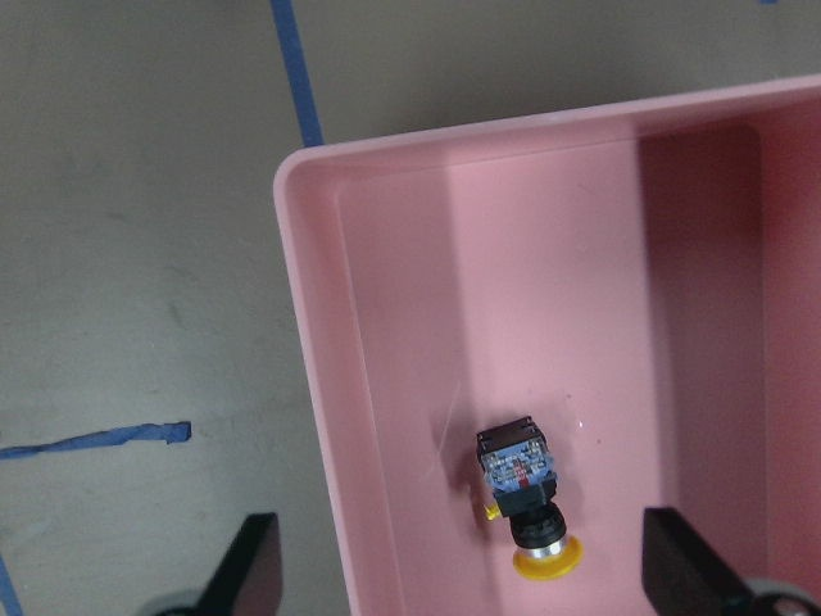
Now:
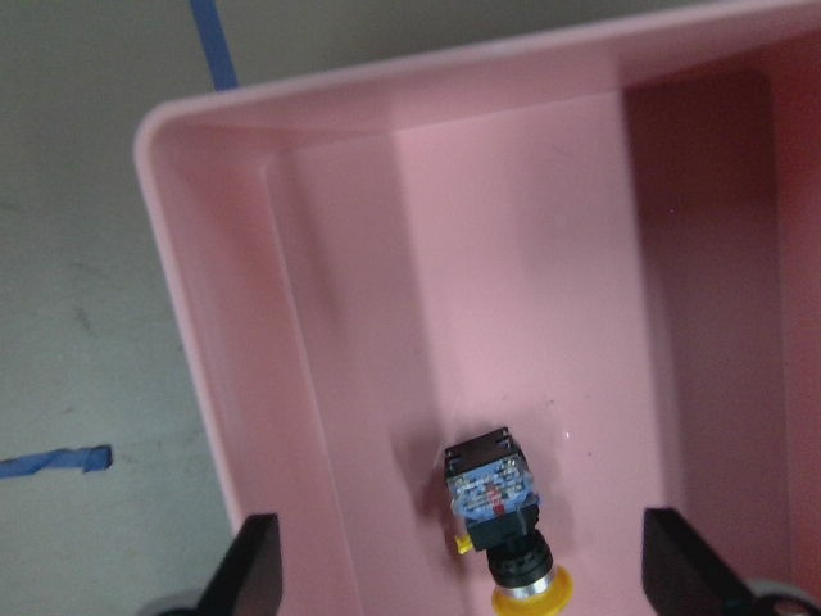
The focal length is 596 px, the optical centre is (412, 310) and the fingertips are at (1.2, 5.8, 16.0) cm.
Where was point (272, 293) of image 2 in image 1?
[340, 296]
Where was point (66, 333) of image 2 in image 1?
[158, 325]
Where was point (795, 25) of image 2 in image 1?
[779, 102]
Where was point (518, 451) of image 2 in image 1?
[541, 435]
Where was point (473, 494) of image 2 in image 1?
[503, 469]
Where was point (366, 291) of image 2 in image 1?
[416, 297]
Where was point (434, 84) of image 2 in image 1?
[491, 136]
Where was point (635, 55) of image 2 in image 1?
[651, 117]
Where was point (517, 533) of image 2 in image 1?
[538, 502]
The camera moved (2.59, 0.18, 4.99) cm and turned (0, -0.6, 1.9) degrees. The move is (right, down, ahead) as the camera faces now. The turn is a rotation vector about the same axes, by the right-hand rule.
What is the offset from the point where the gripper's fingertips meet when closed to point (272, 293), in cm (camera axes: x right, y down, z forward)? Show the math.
Match in image 1: (340, 296)
Lens distortion: small
Corrected for the turn = (340, 296) rotated by (0, 0.6, -1.9) degrees = (346, 298)
Parallax in x = 346 - 272 = 74 px
Pixels from centre = 346 - 412 = -66 px
Depth = (focal length * move right - pixels from centre * move ahead) / parallax = (596 * 2.59 - (-66) * 4.99) / 74 = (1543.64 - (-329.34)) / 74 = 1872.98 / 74 = 25.3 cm
Right of the camera = (x - centre x) * depth / focal length = (272 - 412) * 25.3 / 596 = -5.9 cm
Down from the camera = (y - centre y) * depth / focal length = (293 - 310) * 25.3 / 596 = -0.7 cm
Offset = (right, down, depth) - fingertips = (-5.9, -0.7, 25.3) - (1.2, 5.8, 16.0) = (-7.1, -6.5, 9.3) cm
Between the fingers? no
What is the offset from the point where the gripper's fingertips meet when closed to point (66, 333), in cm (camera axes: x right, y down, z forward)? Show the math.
Match in image 1: (158, 325)
Lens distortion: small
Corrected for the turn = (158, 325) rotated by (0, 0.6, -1.9) degrees = (166, 333)
Parallax in x = 166 - 66 = 100 px
Pixels from centre = 166 - 412 = -246 px
Depth = (focal length * move right - pixels from centre * move ahead) / parallax = (596 * 2.59 - (-246) * 4.99) / 100 = (1543.64 - (-1227.54)) / 100 = 2771.18 / 100 = 27.7 cm
Right of the camera = (x - centre x) * depth / focal length = (66 - 412) * 27.7 / 596 = -16.1 cm
Down from the camera = (y - centre y) * depth / focal length = (333 - 310) * 27.7 / 596 = 1.1 cm
Offset = (right, down, depth) - fingertips = (-16.1, 1.1, 27.7) - (1.2, 5.8, 16.0) = (-17.3, -4.7, 11.7) cm
Between the fingers? no
